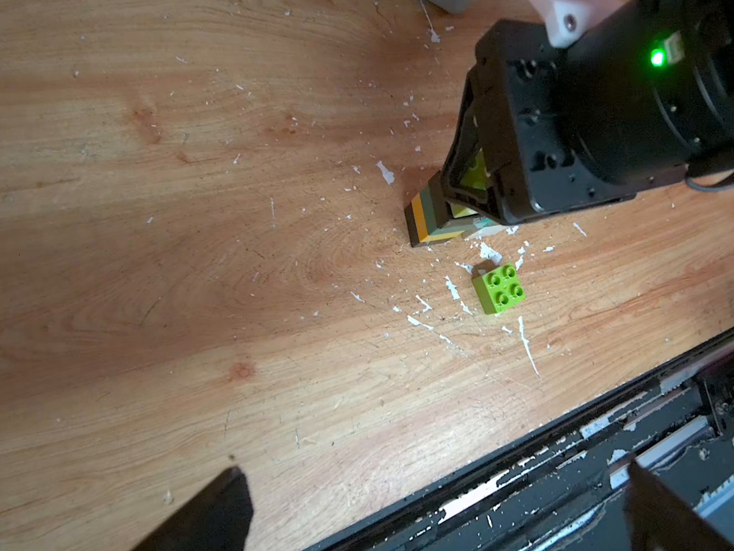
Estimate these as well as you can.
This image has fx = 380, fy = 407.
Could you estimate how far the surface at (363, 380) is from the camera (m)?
~0.285 meters
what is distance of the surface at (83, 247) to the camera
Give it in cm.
~26.5 centimeters
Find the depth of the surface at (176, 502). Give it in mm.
~254 millimeters
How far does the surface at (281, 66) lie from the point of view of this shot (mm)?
~308 millimeters
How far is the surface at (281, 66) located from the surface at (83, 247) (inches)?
~7.0 inches
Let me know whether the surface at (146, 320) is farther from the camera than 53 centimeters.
No
